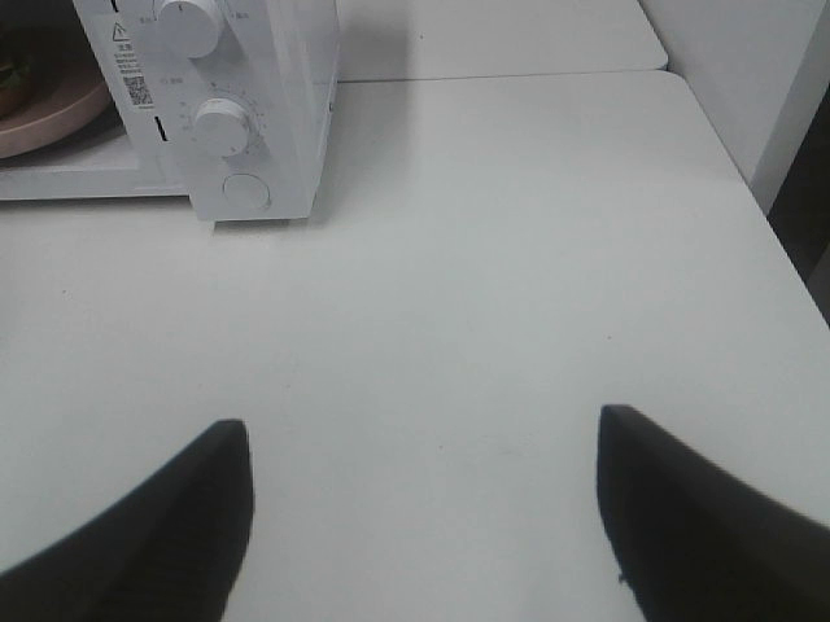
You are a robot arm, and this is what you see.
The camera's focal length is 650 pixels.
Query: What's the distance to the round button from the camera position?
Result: 49.1 cm
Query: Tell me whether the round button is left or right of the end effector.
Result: left
